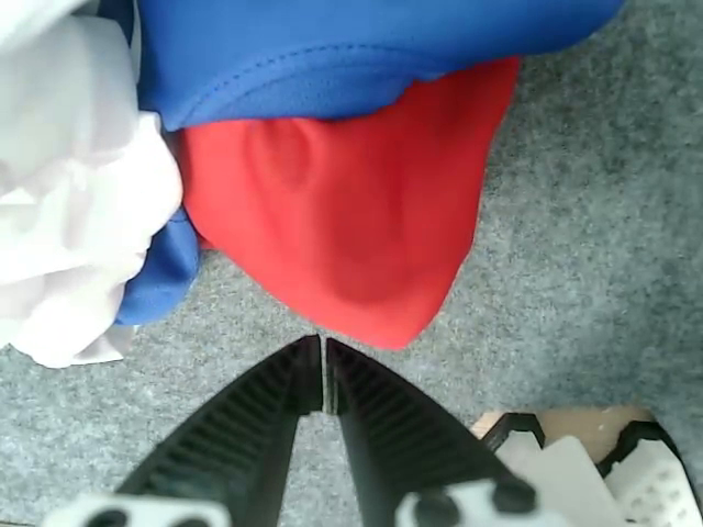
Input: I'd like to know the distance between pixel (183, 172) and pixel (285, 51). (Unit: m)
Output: 0.05
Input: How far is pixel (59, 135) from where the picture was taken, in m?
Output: 0.11
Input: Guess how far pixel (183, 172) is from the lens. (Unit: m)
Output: 0.14
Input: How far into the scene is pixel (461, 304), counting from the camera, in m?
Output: 0.20
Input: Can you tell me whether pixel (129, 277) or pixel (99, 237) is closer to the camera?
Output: pixel (99, 237)
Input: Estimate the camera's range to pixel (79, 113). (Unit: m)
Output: 0.11
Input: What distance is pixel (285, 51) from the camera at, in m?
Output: 0.11
